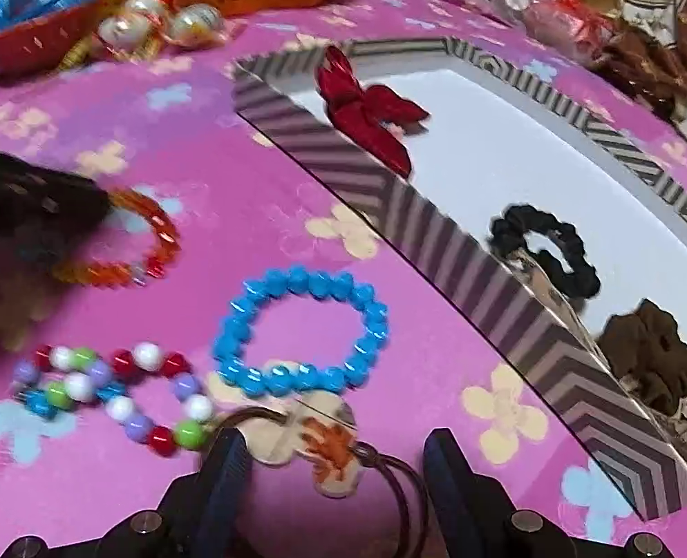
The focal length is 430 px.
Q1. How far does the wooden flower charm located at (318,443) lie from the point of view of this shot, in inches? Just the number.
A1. 5.1

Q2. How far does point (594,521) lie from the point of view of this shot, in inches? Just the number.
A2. 4.8

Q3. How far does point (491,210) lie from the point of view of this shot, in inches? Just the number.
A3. 8.9

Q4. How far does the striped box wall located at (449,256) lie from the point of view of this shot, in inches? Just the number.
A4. 6.5

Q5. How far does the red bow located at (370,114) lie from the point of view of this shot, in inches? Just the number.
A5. 8.5

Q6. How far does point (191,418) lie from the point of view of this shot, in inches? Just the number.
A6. 5.0

